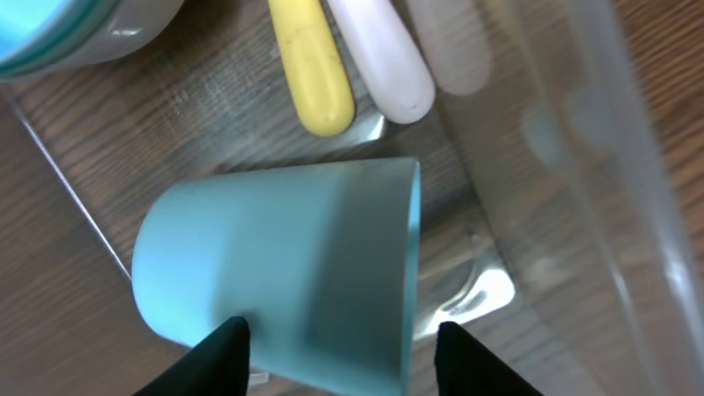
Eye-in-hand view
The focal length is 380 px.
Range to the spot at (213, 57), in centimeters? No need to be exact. 15 cm
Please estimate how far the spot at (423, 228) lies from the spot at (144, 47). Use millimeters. 136 mm
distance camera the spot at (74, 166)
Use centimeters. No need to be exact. 17 cm
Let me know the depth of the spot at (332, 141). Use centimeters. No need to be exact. 15 cm
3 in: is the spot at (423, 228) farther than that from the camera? yep
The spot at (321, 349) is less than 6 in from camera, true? yep
